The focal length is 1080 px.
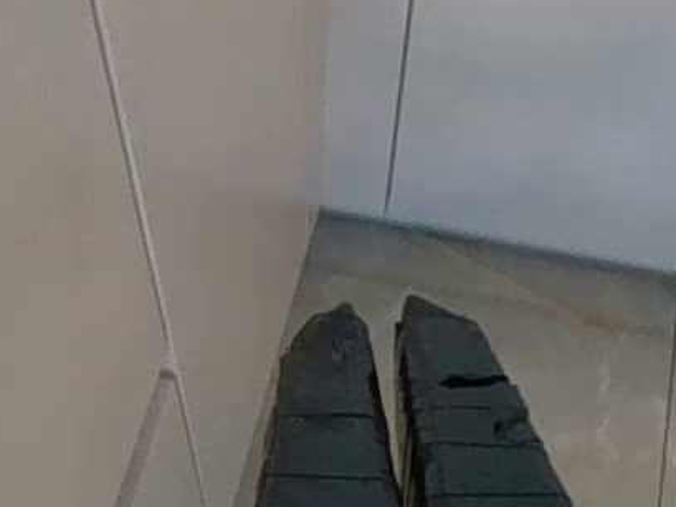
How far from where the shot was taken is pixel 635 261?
98.7 cm

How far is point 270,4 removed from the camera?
62.0 cm

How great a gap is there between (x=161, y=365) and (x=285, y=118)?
257 millimetres

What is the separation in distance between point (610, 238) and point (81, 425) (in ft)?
2.163

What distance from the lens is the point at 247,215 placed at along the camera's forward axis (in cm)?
66.5

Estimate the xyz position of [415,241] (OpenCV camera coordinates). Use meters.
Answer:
(0.074, -0.009, 1.080)

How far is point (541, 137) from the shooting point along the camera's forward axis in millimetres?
891

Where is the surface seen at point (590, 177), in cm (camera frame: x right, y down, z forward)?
(20.6, -6.0, 91.4)

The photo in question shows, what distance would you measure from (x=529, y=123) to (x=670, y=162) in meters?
0.116

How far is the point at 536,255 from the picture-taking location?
107.9cm

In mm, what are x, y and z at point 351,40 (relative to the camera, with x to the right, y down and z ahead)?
(8, -160, 847)

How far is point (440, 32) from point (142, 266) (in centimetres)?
43.4

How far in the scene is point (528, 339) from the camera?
1033mm

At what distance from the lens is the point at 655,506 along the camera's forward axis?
955mm

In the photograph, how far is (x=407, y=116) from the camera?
0.903m

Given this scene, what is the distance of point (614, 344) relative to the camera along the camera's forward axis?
1.033 m
